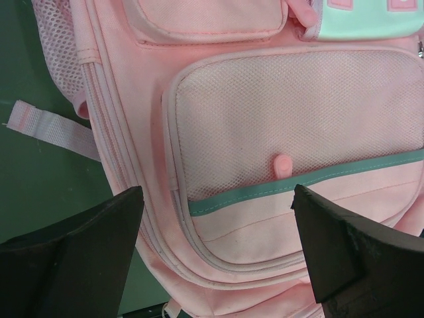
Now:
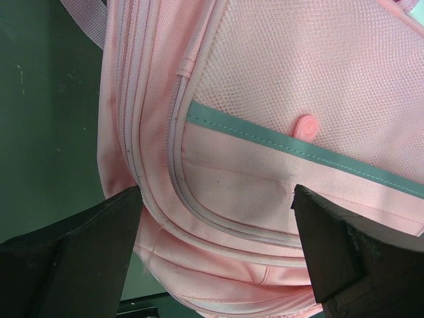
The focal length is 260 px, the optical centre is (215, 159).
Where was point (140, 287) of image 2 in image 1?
[155, 297]
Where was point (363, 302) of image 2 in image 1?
on the gripper
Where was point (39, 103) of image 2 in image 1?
[54, 156]
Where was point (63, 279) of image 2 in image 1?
on the gripper
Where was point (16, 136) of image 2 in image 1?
[41, 184]
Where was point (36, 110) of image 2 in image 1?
[52, 162]
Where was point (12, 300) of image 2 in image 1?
on the gripper
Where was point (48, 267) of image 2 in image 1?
on the gripper
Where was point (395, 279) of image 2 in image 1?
on the gripper
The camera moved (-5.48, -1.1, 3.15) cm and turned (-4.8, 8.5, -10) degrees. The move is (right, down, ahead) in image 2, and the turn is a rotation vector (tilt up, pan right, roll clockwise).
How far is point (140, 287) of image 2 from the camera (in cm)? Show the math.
Match in image 1: (155, 297)
Lens distortion: small
Corrected for the turn = (155, 297) rotated by (4.8, -8.5, 10) degrees = (94, 261)
Disparity in x = 94 − 140 = -46 px
Pixels from centre = 94 − 215 = -121 px
Depth = (focal length × move right − pixels from centre × move ahead) / disparity = (260 × (-5.48) − (-121) × 3.15) / (-46) = (-1424.8 − (-381.15)) / (-46) = -1043.65 / (-46) = 22.7 cm
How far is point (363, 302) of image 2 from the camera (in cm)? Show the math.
Match in image 1: it moves with the camera, so can't triangulate
Estimated depth ≈ 7.8 cm
